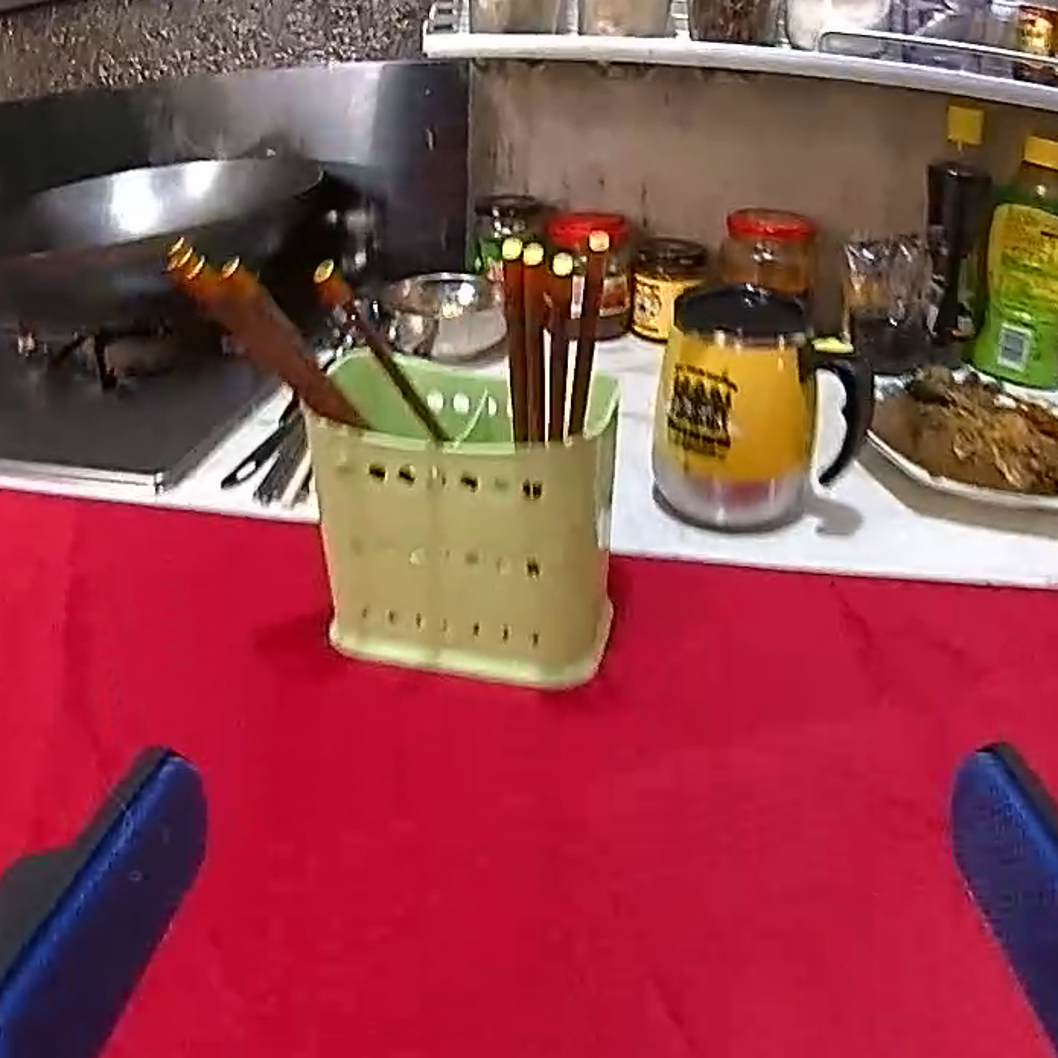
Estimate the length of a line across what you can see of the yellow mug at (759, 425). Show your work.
Real size ≈ 14.8 cm
Edges: (740, 530), (784, 295)
Apparent size = √((784 − 740)² + (530 − 295)²) = 239 px
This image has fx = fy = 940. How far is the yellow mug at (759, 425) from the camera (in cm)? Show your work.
Distance = focal length × real size ÷ apparent size = 940 × 14.8 ÷ 239 = 58.2 cm
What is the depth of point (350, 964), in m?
0.31
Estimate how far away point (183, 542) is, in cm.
55.0
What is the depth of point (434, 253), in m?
0.93
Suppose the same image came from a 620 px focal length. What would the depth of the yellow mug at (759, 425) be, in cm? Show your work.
Distance = focal length × real size ÷ apparent size = 620 × 14.8 ÷ 239 = 38.4 cm
